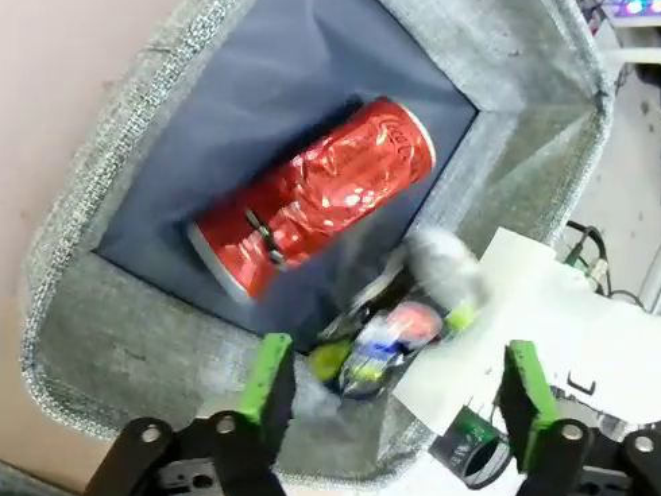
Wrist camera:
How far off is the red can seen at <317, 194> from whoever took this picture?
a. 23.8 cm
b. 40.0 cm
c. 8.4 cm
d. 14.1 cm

a.

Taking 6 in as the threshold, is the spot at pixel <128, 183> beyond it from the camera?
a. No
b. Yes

b.

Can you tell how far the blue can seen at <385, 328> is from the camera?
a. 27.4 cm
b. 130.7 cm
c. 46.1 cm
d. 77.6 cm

a.

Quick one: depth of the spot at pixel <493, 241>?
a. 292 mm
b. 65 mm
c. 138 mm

a.

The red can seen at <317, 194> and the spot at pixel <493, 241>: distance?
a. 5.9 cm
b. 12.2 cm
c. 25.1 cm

b.

